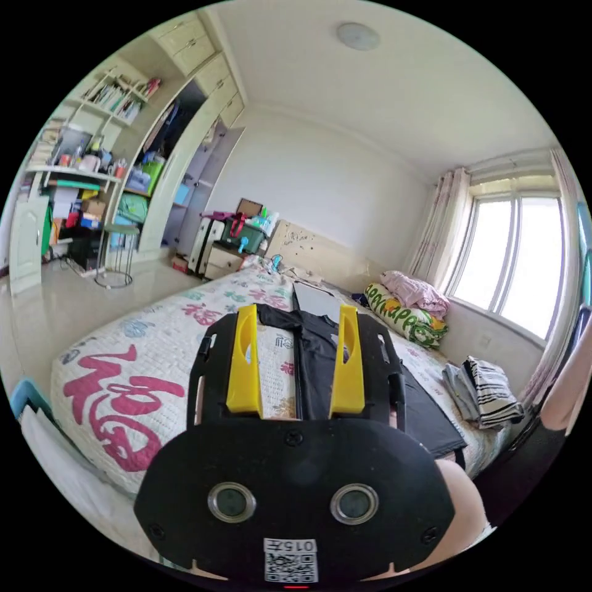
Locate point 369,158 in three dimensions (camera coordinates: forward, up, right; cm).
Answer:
(229.4, 256.1, 126.4)

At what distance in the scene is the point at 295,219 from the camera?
8.291 feet

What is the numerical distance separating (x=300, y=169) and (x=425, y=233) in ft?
7.65

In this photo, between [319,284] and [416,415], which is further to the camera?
[319,284]

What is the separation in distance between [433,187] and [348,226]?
6.910 ft

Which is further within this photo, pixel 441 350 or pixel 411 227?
pixel 411 227

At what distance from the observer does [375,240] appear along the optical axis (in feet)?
8.78

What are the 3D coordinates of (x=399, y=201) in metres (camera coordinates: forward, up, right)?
(2.511, 1.823, 1.833)

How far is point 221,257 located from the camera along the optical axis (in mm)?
2013

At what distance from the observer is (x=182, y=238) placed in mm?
2488

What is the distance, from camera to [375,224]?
2607 mm

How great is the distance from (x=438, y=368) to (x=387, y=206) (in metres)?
2.70

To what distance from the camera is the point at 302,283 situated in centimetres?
201.3

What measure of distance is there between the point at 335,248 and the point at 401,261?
1.30m

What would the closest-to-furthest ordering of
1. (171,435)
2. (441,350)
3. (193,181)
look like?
(171,435) → (441,350) → (193,181)

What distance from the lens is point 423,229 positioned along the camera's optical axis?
7.783ft

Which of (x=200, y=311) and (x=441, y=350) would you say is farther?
(x=441, y=350)

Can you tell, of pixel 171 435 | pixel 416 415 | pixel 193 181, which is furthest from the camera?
pixel 193 181

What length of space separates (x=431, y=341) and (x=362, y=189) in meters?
2.54

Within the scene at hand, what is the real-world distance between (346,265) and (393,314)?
1.24 meters

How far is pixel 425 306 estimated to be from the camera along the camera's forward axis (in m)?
1.58

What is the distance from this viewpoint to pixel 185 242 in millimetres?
2493

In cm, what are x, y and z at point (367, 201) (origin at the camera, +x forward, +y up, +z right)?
(250.6, 168.9, 117.8)
